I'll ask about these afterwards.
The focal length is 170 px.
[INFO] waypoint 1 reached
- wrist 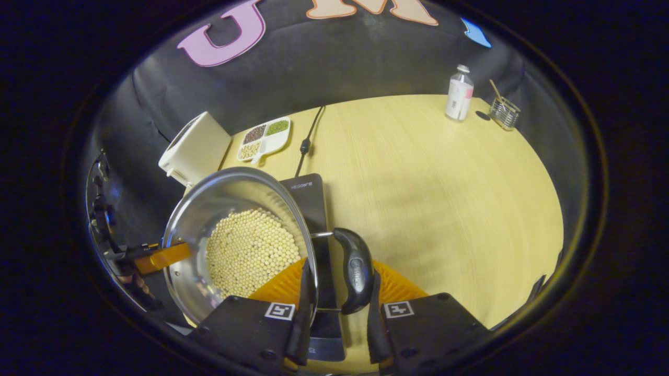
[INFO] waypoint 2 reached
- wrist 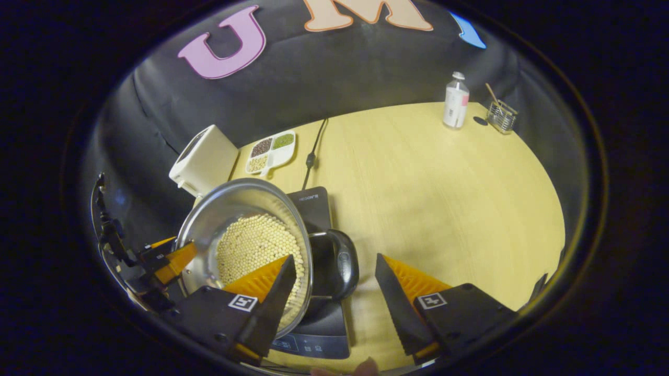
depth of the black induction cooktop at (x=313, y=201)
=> around 26.5 cm
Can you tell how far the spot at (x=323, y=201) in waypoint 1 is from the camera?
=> around 22.6 cm
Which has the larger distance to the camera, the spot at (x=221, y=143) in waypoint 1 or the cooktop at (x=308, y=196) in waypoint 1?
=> the spot at (x=221, y=143) in waypoint 1
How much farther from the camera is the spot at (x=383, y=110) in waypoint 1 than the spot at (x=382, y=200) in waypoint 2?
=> 9.7 cm
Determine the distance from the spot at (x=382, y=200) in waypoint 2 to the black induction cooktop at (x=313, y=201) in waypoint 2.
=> around 13.0 cm
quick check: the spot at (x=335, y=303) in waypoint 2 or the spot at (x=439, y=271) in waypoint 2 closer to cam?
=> the spot at (x=335, y=303) in waypoint 2
